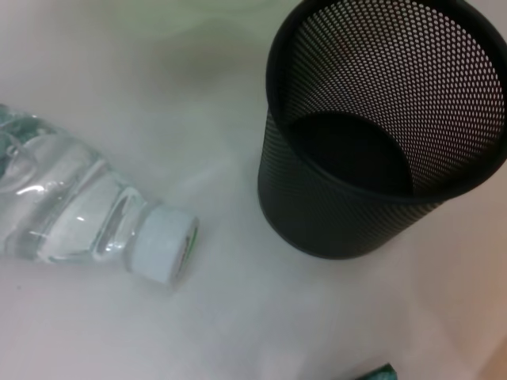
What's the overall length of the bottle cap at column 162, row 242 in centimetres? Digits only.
3.2

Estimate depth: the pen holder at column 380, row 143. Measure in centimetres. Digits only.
25.7

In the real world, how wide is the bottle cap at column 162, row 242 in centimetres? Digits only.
2.3

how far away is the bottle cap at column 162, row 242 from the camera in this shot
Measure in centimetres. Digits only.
19.4

